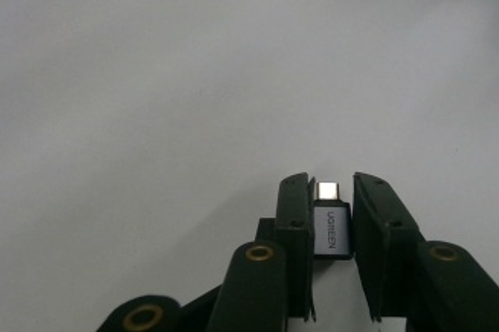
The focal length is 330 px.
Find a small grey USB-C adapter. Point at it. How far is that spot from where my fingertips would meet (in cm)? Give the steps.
Where the fingertips would meet: pixel (325, 204), depth ~ 11.4 cm
Small grey USB-C adapter: pixel (333, 241), depth ~ 9.0 cm
Forward = object depth - fingertip depth = 9.0 - 11.4 = -2.4 cm
Right of the fingertips ~ 0.0 cm
Down from the fingertips ~ 0.9 cm
Total distance = sqrt(forward**2 + right**2 + down**2) = sqrt((-2.4)**2 + 0.0**2 + 0.9**2) = 2.6 cm
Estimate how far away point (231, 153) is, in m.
0.13
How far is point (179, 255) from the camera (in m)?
0.11
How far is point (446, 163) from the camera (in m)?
0.14
